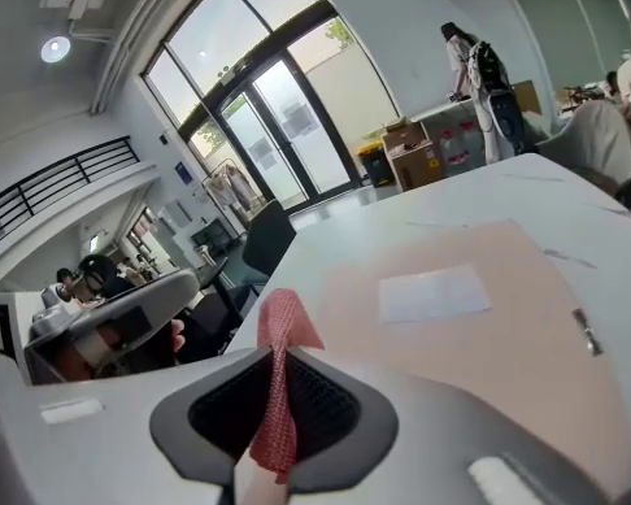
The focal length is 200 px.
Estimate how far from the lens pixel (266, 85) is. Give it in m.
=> about 2.288 metres
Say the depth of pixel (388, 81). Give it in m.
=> about 1.836 metres
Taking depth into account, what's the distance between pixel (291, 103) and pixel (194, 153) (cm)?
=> about 207.3 centimetres
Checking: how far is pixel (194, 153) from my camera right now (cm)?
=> about 305.2 centimetres
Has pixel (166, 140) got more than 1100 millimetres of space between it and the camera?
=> yes
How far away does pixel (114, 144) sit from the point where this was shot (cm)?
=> about 254.1 centimetres
